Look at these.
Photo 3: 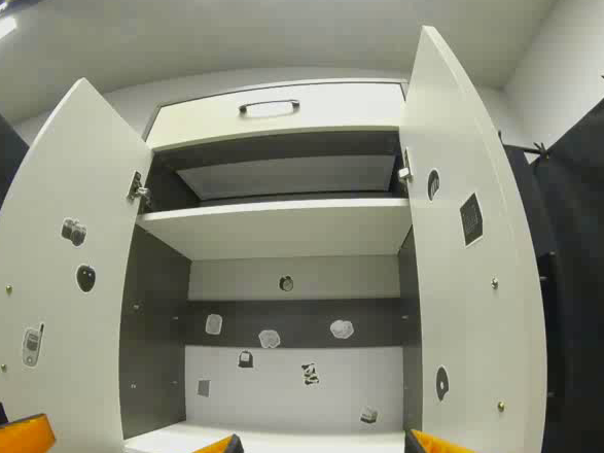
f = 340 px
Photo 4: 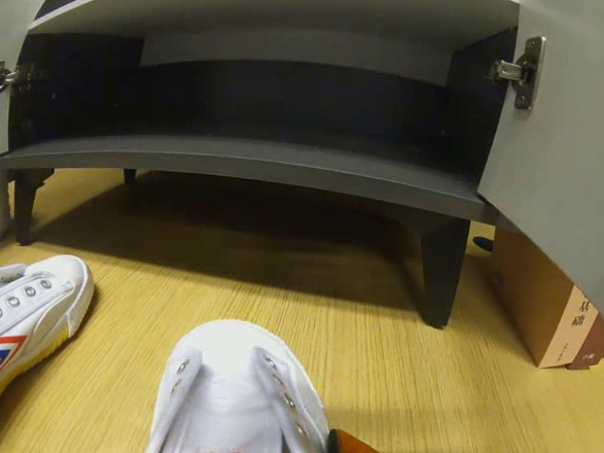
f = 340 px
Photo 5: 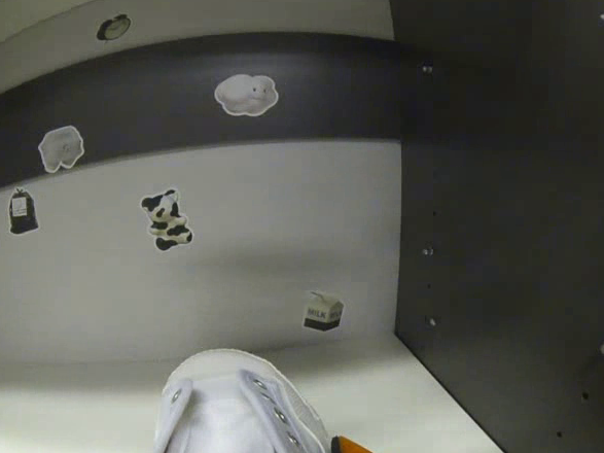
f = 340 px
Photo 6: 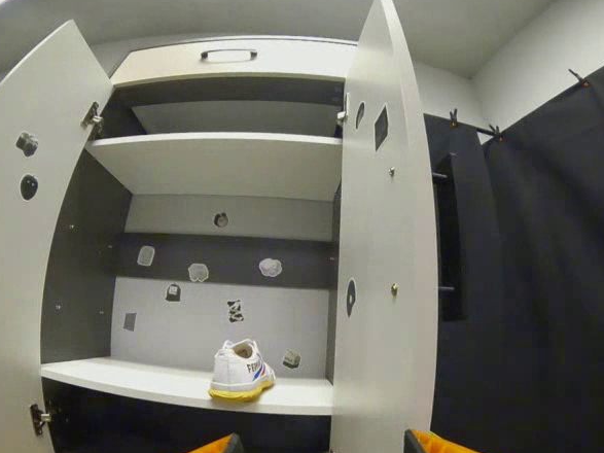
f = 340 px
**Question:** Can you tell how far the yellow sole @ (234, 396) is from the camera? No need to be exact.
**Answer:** ~355 millimetres

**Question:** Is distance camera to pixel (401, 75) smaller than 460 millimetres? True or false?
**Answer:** True

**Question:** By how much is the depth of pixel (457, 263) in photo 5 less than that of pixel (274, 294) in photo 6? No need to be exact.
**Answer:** 510 millimetres

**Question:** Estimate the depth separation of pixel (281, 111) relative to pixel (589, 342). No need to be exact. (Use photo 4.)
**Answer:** ~272 millimetres

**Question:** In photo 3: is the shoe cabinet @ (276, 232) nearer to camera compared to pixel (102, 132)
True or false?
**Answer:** False

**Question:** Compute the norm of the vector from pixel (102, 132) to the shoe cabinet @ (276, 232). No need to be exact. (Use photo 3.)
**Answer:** ~387 millimetres

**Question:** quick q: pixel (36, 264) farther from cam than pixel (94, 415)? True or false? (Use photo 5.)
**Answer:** True

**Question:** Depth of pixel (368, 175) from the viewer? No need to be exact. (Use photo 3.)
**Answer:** ~736 millimetres

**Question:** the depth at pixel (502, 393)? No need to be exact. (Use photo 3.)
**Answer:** ~170 millimetres

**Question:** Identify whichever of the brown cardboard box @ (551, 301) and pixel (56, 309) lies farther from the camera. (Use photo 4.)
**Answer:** The brown cardboard box @ (551, 301)

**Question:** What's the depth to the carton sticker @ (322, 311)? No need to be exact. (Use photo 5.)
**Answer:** ~306 millimetres

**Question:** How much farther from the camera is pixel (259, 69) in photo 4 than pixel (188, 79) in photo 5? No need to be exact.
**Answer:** 212 millimetres

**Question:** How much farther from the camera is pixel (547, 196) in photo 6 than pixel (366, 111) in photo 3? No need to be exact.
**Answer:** 263 millimetres

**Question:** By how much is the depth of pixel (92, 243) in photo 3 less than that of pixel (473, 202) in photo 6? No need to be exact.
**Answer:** 612 millimetres

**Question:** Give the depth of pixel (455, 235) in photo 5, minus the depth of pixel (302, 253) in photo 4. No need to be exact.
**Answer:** -134 millimetres

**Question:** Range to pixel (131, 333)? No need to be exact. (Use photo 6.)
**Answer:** ~659 millimetres

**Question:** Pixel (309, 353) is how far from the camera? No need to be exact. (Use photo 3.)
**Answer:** ~677 millimetres

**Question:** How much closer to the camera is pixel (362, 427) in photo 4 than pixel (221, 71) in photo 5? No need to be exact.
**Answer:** 86 millimetres

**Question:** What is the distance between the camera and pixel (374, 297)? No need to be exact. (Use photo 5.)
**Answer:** ~313 millimetres

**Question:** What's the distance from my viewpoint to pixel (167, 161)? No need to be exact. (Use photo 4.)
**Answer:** ~222 millimetres

